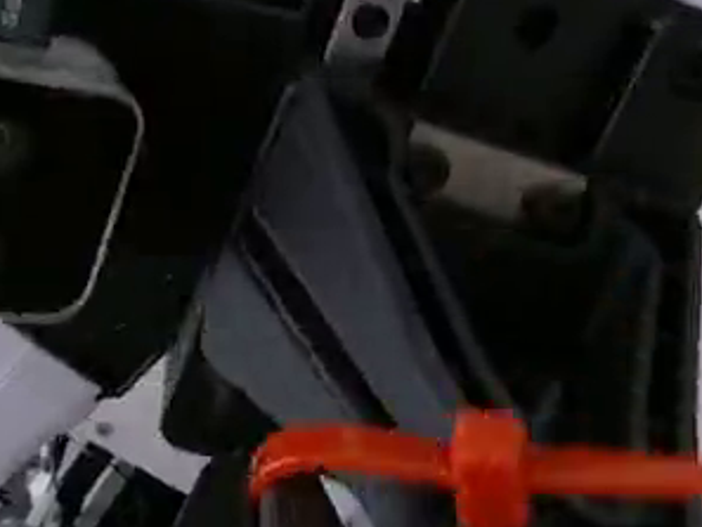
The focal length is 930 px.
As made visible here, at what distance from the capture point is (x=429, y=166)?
0.13 meters

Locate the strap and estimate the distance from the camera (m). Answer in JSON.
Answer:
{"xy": [355, 459], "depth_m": 0.093}

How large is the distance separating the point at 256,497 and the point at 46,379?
0.637ft

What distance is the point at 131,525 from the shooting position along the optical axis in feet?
6.38

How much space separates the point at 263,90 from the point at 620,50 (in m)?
0.06

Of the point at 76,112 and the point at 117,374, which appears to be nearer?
the point at 76,112

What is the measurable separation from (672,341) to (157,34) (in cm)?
8.5

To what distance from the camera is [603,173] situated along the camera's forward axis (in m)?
0.14

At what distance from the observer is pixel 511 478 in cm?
8.6

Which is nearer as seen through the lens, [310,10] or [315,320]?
[315,320]

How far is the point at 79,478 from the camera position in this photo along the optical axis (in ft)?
6.47

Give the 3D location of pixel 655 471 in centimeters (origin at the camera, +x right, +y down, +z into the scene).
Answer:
(2.9, 2.0, 9.6)

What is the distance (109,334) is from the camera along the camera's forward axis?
0.25 metres

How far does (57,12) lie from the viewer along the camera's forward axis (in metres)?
0.13

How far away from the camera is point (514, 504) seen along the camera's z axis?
0.09 metres

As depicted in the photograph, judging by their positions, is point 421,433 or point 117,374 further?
point 117,374

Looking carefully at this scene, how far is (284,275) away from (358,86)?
2.9 cm

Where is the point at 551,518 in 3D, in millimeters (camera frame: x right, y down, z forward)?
(19, 24, 92)
